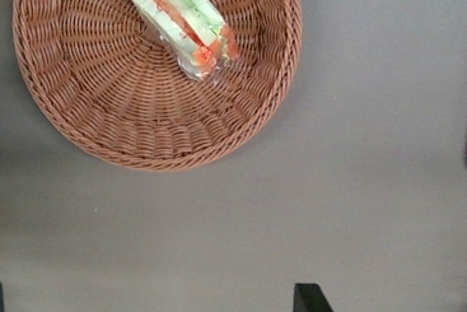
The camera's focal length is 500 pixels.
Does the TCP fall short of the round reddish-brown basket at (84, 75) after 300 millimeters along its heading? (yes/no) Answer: Yes.
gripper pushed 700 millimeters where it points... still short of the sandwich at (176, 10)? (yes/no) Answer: No.
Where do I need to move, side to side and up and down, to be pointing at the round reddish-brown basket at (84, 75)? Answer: Left by 103 millimeters, up by 50 millimeters.
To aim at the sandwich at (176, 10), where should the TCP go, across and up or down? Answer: Right by 2 millimeters, up by 113 millimeters.
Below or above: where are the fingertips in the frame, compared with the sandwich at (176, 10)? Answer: Below.
